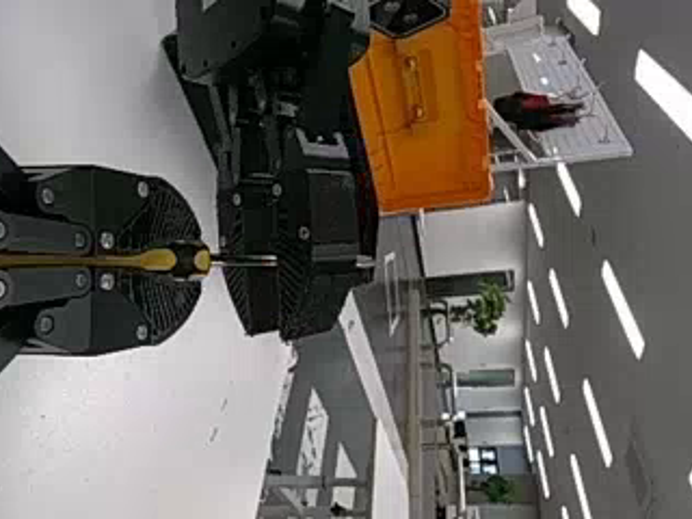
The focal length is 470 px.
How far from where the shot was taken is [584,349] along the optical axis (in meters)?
6.862

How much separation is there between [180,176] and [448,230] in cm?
929.2

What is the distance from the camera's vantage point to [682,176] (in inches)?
147.01

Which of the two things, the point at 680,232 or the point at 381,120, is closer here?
the point at 381,120

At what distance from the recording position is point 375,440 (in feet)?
4.250

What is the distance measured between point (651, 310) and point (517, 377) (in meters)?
5.884

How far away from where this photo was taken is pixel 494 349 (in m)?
9.937

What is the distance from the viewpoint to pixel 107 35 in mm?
390

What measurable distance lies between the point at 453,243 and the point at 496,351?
2.532 meters

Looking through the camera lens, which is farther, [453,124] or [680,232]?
[680,232]

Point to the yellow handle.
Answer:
[117, 260]

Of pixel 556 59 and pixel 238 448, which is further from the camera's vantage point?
pixel 556 59

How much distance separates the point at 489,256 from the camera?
9.425m

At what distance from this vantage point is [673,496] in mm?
4312

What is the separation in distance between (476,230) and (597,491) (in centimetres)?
484.8

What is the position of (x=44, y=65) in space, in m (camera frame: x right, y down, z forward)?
(-0.210, -0.135, 0.324)

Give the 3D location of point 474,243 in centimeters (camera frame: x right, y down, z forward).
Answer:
(257.6, -32.7, 941.8)

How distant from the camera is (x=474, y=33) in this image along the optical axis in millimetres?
615
